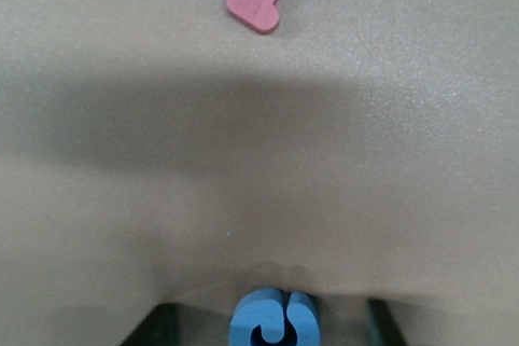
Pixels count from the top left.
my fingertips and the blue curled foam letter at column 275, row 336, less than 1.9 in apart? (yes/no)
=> yes
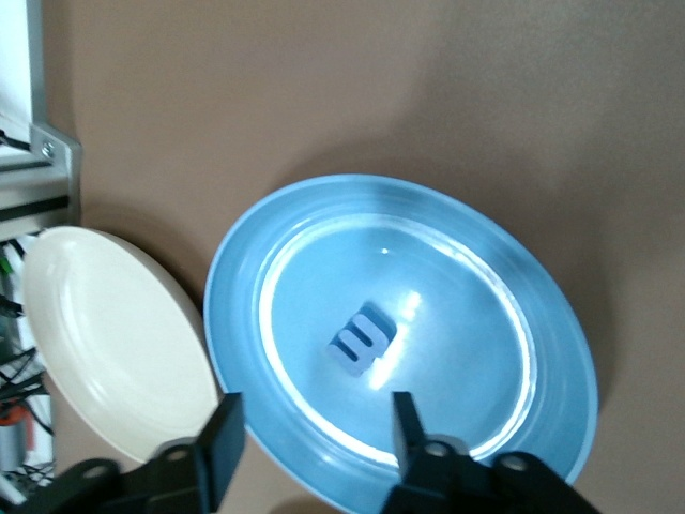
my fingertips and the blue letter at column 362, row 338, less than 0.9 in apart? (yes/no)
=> no
